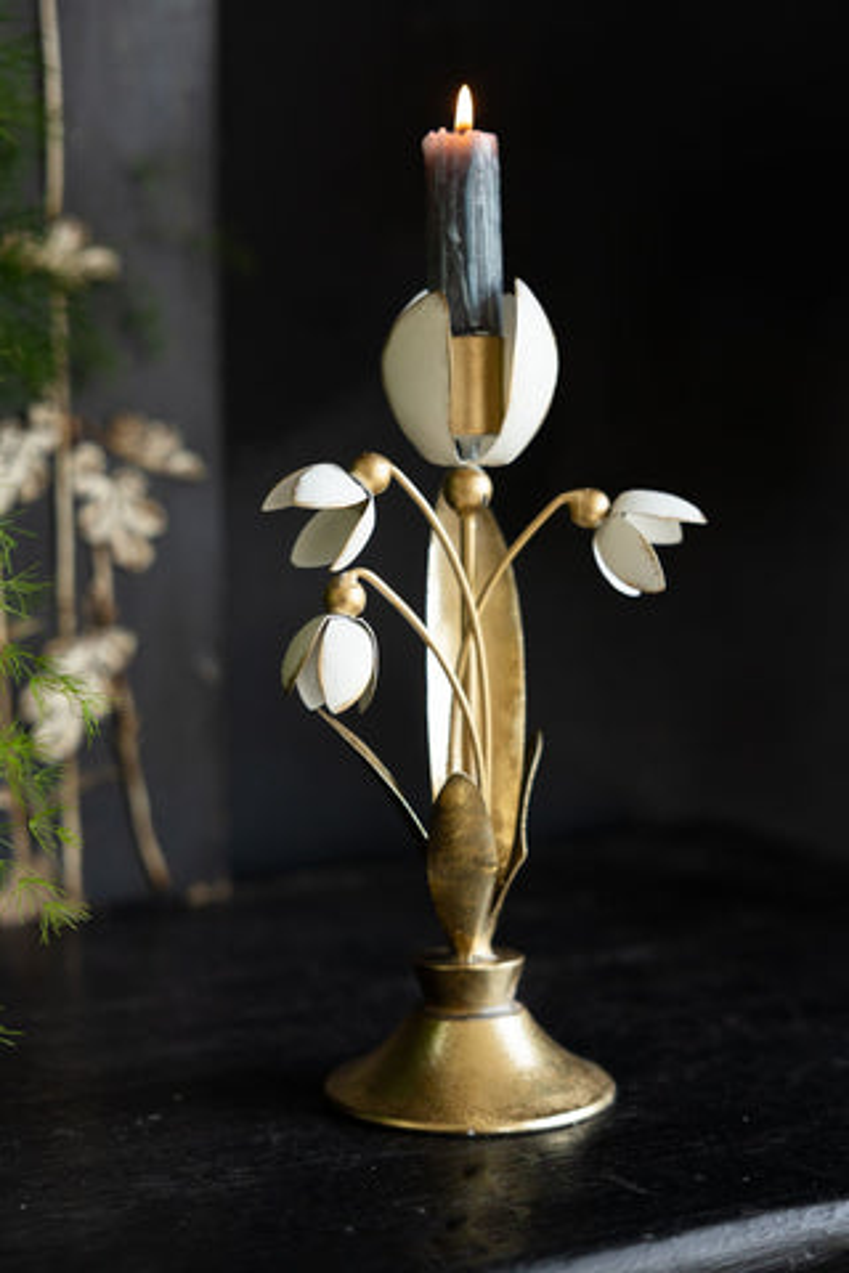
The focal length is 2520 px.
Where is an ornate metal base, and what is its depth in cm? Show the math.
Pixel: (470, 1062)
Edge pixels: (340, 1067), (611, 1080)
Size in the image = sqrt((611 - 340)^2 + (1080 - 1067)^2) = 271 px
Physical size ≈ 8.1 cm
Depth = focal length * physical size / size in the image = 2520 * 8.1 / 271 = 75.3 cm
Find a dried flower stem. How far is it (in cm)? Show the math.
Pixel: (128, 735)
Edge pixels: (96, 547), (157, 889)
Size in the image = sqrt((157 - 96)^2 + (889 - 547)^2) = 347 px
Physical size ≈ 14.6 cm
Depth = focal length * physical size / size in the image = 2520 * 14.6 / 347 = 106.0 cm
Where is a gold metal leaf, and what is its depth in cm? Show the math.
Pixel: (497, 669)
Edge pixels: (441, 499), (502, 879)
Size in the image = sqrt((502 - 441)^2 + (879 - 499)^2) = 385 px
Physical size ≈ 11.8 cm
Depth = focal length * physical size / size in the image = 2520 * 11.8 / 385 = 77.2 cm
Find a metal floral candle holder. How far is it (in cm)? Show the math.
Pixel: (462, 704)
Edge pixels: (439, 298), (470, 1125)
Size in the image = sqrt((470 - 439)^2 + (1125 - 298)^2) = 828 px
Physical size ≈ 24.7 cm
Depth = focal length * physical size / size in the image = 2520 * 24.7 / 828 = 75.2 cm
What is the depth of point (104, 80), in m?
1.027
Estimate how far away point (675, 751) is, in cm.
131.4
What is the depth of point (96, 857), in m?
1.053
